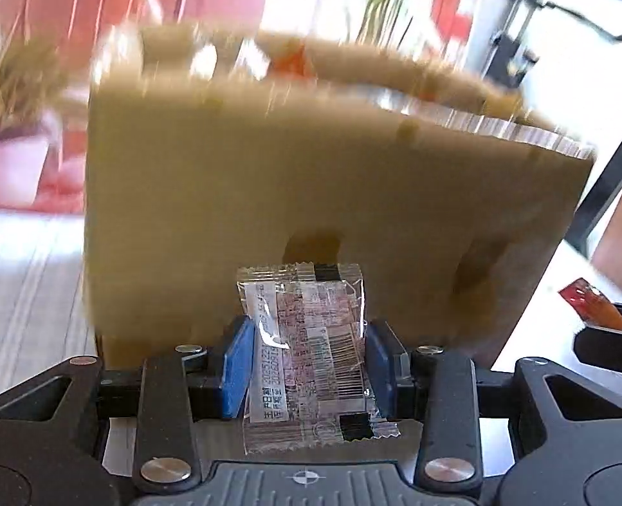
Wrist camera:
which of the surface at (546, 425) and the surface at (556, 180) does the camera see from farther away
Seen from the camera, of the surface at (546, 425) and the surface at (556, 180) the further one is the surface at (556, 180).
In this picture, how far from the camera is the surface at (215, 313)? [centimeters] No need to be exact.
The picture puts the surface at (215, 313) at a depth of 22 centimeters.
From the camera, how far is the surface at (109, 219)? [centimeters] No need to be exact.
The estimated depth of the surface at (109, 219) from the camera is 18 centimeters.
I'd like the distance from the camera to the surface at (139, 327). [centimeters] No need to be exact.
The range from the camera to the surface at (139, 327) is 22 centimeters.
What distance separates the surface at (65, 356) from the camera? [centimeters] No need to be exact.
The surface at (65, 356) appears at a camera distance of 32 centimeters.
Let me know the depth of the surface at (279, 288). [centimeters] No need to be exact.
Measured from the camera, the surface at (279, 288) is 15 centimeters away.
